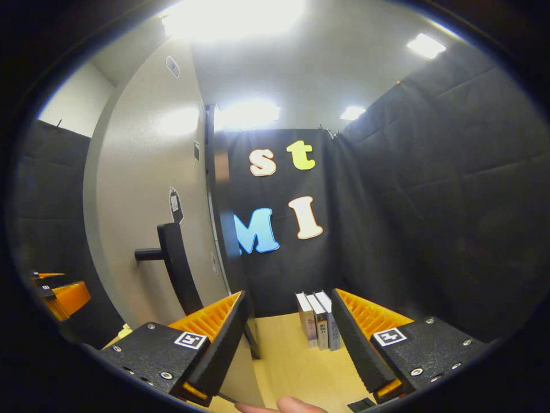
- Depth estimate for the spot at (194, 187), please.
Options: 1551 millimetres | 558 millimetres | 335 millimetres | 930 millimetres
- 335 millimetres
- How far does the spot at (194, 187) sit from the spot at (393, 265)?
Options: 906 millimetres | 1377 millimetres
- 906 millimetres
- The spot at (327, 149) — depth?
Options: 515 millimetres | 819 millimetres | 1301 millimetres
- 1301 millimetres
